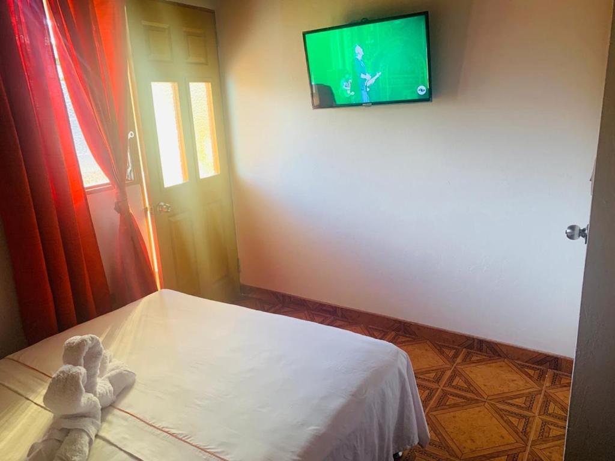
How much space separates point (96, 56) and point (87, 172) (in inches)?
23.3

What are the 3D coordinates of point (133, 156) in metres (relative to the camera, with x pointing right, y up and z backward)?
(-1.02, 0.44, -2.70)

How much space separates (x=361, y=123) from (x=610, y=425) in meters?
2.00

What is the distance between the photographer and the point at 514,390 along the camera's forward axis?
7.83 ft

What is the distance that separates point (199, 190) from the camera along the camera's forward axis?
126 inches

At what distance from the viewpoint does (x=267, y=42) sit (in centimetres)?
298

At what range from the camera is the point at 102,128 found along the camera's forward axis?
2.39m

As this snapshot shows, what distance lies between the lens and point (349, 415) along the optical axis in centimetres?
150

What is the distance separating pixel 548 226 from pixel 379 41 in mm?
1315

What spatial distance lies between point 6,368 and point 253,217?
6.27 ft

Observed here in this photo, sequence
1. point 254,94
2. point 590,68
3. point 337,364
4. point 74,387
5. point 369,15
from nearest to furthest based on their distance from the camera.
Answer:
point 74,387
point 337,364
point 590,68
point 369,15
point 254,94

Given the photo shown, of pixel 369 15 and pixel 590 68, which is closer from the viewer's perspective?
pixel 590 68

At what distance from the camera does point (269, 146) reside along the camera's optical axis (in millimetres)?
3180

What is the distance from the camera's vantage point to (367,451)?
1535 mm

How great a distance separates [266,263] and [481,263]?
1589 mm

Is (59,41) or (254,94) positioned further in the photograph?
(254,94)

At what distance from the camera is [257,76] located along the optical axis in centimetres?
308

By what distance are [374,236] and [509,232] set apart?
81cm

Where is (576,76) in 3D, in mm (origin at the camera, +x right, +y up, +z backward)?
(1245, 714, -2131)

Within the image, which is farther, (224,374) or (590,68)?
(590,68)

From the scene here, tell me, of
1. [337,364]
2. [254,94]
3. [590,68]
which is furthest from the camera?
[254,94]

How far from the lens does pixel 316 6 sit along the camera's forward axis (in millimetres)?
2729

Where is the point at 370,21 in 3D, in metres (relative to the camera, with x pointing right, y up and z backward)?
(0.34, 1.12, -2.46)
